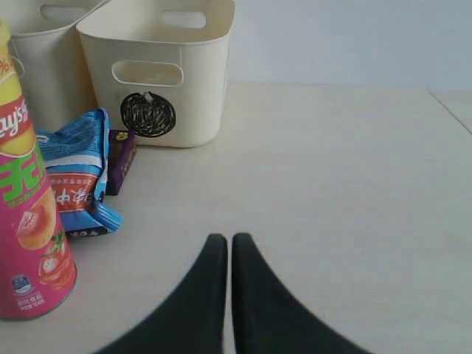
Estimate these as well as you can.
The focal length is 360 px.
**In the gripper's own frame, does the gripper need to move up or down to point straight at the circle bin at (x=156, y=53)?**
Up.

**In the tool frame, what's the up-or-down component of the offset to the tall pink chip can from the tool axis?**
9.1 cm down.

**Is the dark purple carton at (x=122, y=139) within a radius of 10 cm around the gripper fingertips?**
Nope.

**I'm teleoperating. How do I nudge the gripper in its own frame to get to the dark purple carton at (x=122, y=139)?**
12.9 cm to the left, 5.4 cm down and 31.3 cm forward.

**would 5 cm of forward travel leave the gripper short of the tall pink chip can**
Yep.

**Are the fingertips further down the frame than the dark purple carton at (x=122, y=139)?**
Yep.

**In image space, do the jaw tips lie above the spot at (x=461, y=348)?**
Yep.

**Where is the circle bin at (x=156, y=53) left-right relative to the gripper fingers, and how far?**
7.9 cm to the left.

